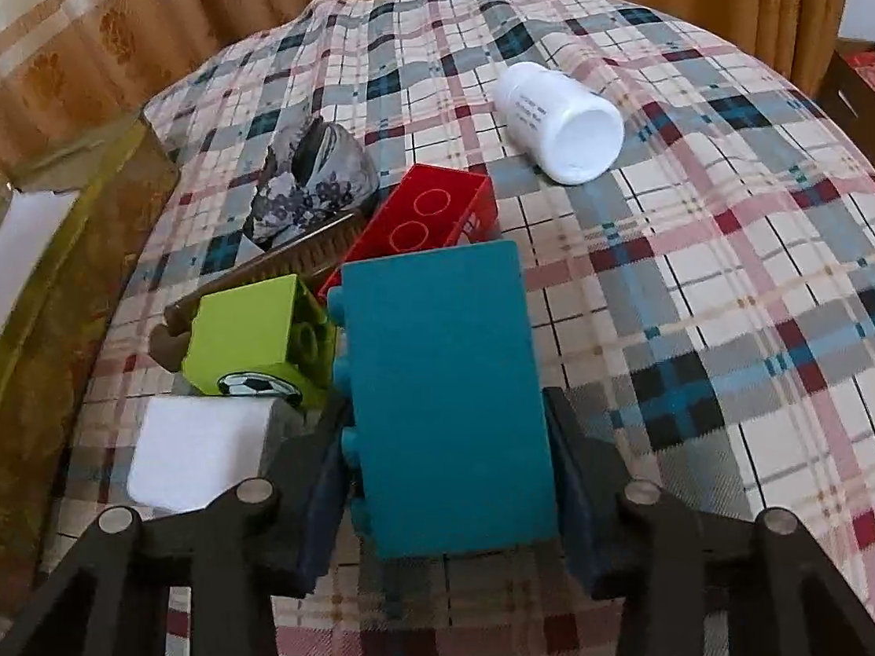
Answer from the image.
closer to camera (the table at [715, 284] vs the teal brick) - The teal brick
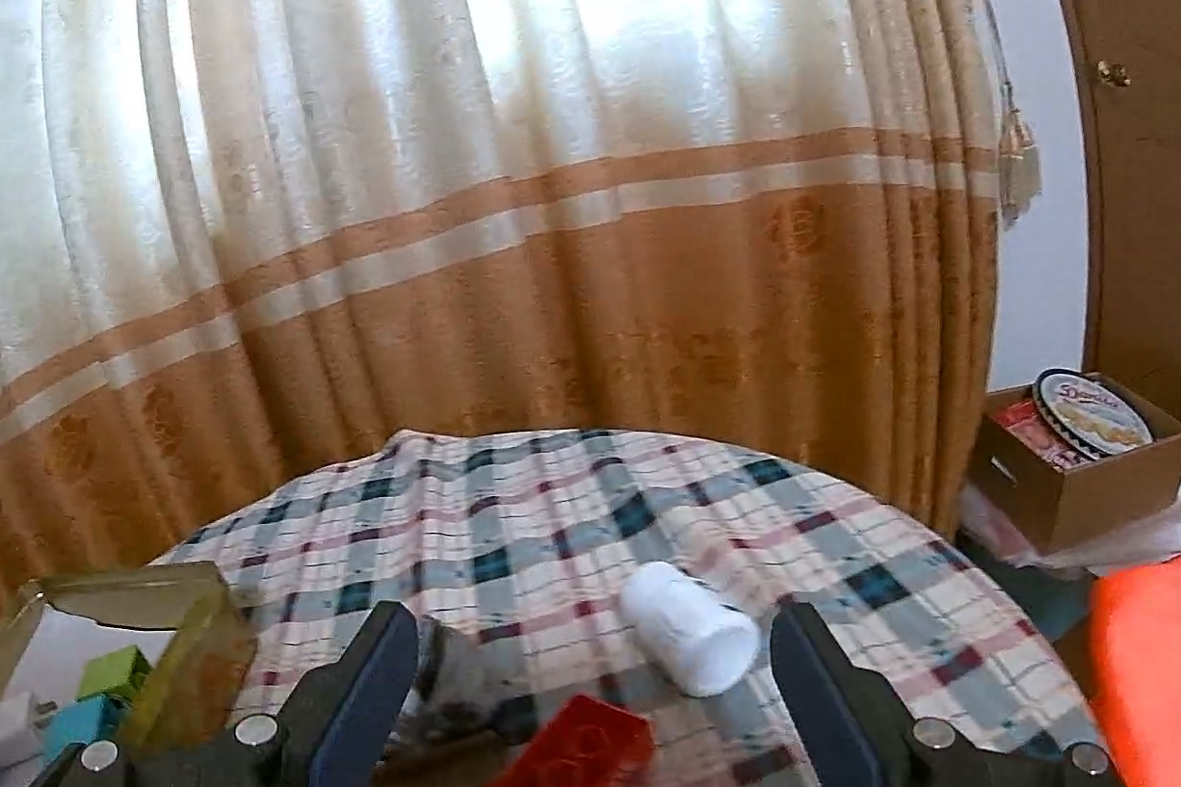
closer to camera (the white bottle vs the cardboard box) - The white bottle
